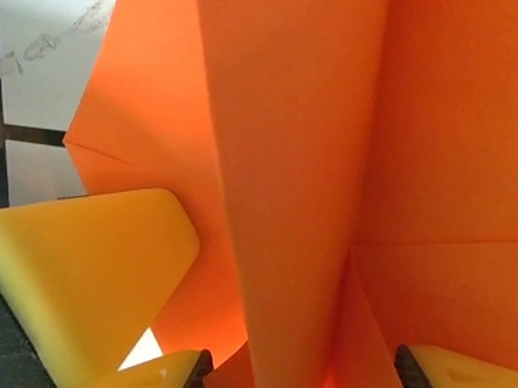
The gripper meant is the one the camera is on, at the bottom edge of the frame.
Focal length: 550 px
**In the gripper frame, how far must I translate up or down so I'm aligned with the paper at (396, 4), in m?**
Up 0.056 metres

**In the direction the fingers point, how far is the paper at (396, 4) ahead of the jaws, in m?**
Approximately 0.027 metres

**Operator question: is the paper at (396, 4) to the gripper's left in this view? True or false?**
False

